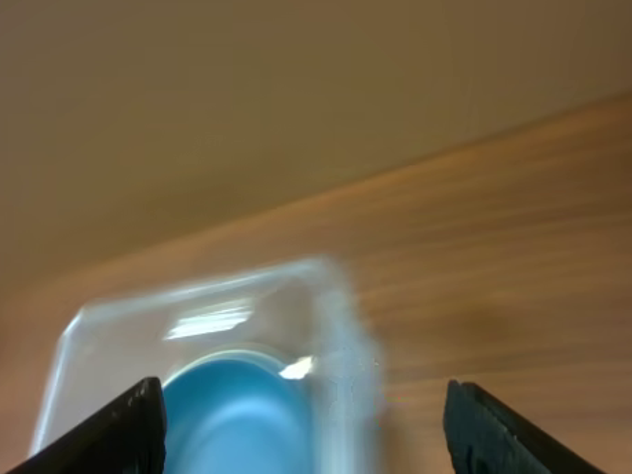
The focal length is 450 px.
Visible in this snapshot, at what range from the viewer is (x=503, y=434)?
0.069 meters

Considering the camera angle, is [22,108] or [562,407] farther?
[22,108]

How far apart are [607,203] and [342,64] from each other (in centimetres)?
25.6

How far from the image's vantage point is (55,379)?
553 mm

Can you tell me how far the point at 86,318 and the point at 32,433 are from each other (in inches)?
5.73

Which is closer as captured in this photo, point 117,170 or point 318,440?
point 318,440

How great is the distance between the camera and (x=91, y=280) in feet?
2.059

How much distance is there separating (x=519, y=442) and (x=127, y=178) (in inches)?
20.60

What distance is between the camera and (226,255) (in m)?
0.541

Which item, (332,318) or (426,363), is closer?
(426,363)

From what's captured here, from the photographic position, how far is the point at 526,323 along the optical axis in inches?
14.29

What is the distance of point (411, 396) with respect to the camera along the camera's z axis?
0.375 metres

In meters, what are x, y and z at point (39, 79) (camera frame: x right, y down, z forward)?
(-0.250, -0.143, 0.400)

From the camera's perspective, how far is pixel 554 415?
0.326 meters

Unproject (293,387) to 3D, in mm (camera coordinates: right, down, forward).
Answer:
(-19, 128, 381)

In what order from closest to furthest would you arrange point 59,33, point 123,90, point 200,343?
point 59,33, point 123,90, point 200,343

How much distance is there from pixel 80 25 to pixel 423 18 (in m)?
0.271

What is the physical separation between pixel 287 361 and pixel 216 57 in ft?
0.937

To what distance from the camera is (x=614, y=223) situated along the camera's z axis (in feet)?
1.210

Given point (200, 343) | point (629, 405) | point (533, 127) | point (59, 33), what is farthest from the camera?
point (200, 343)

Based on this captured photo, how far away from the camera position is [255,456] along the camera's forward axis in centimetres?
38.6

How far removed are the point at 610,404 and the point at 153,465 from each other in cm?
34.0

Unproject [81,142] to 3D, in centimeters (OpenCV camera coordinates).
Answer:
(-24.7, -9.9, 46.8)
